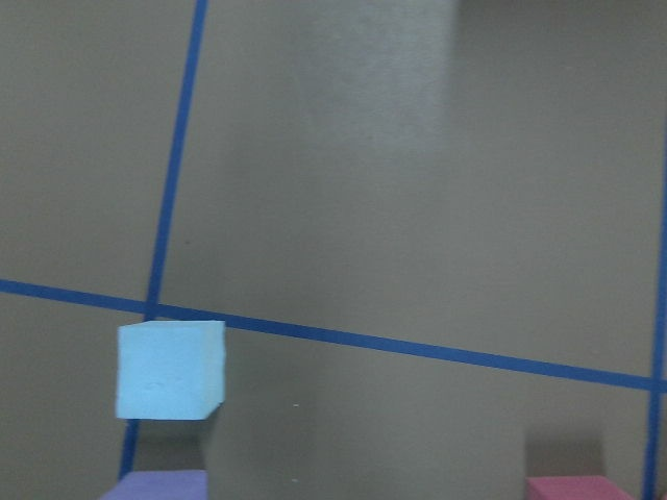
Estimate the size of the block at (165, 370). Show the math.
True span ≈ 7.7 cm
Edge pixels: (119, 370), (223, 370)
Span in the image = 223 - 119 = 104 px
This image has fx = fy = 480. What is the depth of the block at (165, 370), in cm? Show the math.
Distance = focal length × true span / span in the image = 480 × 7.7 / 104 = 35.5 cm
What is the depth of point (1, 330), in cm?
39.8
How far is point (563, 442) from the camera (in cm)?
38.8
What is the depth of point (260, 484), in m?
0.386
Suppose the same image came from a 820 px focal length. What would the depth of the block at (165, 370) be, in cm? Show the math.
Distance = focal length × true span / span in the image = 820 × 7.7 / 104 = 60.7 cm
